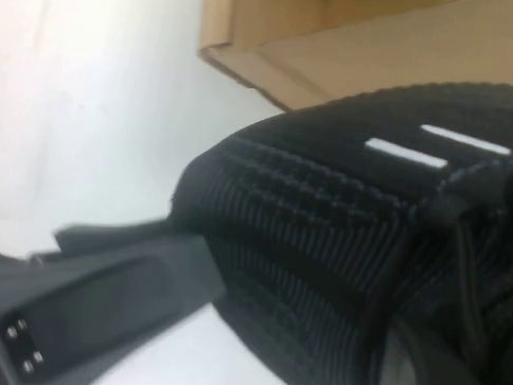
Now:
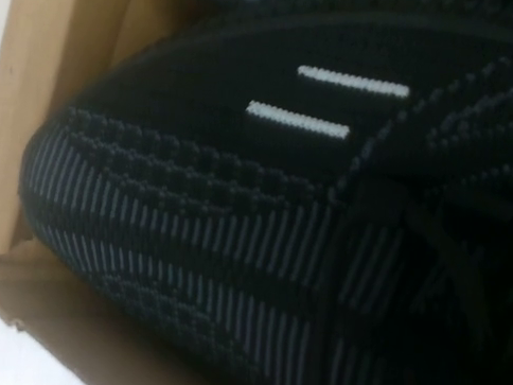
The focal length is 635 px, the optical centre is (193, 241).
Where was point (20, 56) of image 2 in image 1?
out of view
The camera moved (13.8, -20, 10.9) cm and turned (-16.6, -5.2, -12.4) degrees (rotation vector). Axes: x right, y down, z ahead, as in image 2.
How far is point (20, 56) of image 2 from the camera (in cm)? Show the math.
In image 1: out of view, so can't triangulate
Estimated depth ≈ 18.8 cm
